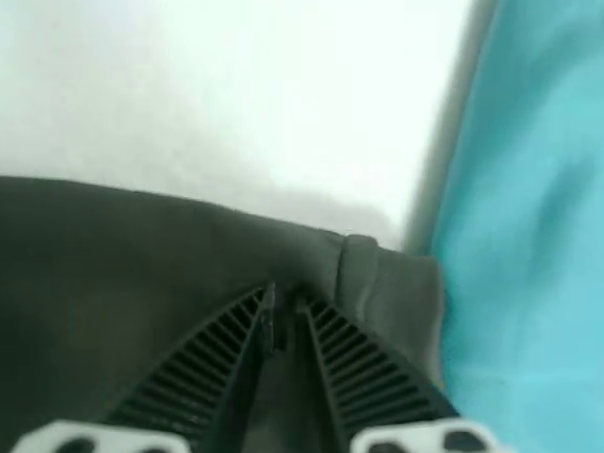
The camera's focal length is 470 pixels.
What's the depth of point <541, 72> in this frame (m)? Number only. 0.120
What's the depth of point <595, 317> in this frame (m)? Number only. 0.124
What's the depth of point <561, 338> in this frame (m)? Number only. 0.124
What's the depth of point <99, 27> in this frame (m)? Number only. 0.136
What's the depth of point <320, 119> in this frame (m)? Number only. 0.139
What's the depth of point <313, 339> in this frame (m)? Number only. 0.107
